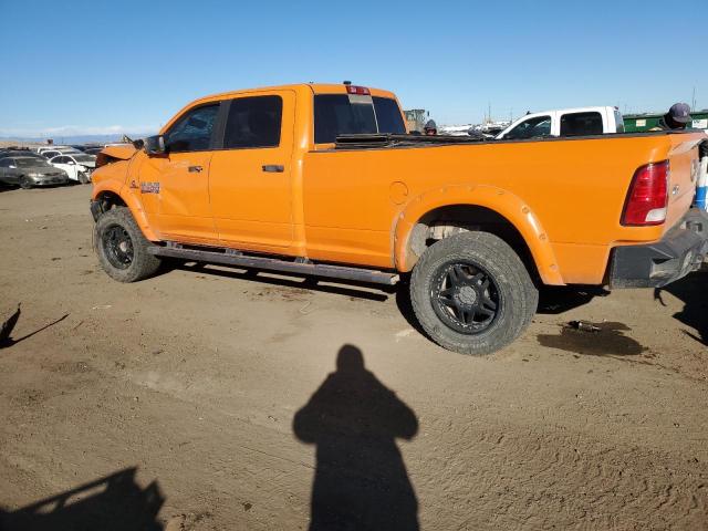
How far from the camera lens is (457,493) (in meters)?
2.34

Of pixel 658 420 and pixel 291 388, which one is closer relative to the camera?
pixel 658 420

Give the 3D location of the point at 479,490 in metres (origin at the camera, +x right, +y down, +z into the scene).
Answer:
(0.61, 1.09, 2.35)

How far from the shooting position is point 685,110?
5.94 m

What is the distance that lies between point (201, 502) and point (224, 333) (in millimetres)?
2202

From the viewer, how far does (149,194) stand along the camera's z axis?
555 cm

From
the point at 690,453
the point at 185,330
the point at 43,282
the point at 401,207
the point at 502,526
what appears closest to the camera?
the point at 502,526

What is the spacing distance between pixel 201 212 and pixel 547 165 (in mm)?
3461

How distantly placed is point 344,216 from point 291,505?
242 cm

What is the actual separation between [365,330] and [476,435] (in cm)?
175

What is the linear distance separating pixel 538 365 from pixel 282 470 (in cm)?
204

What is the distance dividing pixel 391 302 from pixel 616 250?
240 centimetres

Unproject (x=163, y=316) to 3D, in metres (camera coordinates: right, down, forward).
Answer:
(-1.93, 0.52, 4.92)

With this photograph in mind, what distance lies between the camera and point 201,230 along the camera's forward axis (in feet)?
17.2

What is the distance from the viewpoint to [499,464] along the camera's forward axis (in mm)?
2537

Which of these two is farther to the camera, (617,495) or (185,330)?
(185,330)

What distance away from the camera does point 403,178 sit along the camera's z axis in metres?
3.79

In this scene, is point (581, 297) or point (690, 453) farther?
point (581, 297)

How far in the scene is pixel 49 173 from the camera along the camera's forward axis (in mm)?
22000

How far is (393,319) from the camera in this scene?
182 inches

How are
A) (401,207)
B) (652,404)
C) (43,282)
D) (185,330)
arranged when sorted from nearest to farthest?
(652,404) < (401,207) < (185,330) < (43,282)

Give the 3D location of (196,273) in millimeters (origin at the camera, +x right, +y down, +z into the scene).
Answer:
(-2095, 110, 6484)

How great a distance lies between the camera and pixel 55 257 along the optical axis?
25.8 feet
